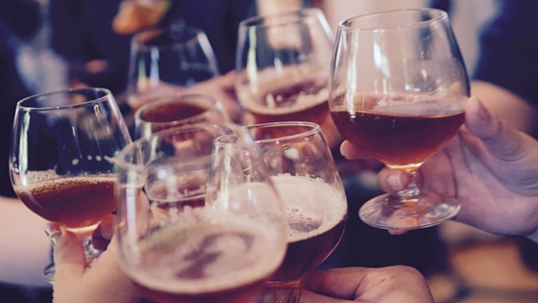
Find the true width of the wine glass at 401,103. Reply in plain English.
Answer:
Measured across, the wine glass at 401,103 comes to 0.082 metres.
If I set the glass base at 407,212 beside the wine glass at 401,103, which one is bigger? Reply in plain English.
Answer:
When sizing up the glass base at 407,212 and the wine glass at 401,103, the larger one is the wine glass.
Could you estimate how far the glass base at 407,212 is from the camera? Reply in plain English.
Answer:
From the viewpoint of this photo, the glass base at 407,212 is 0.572 metres away.
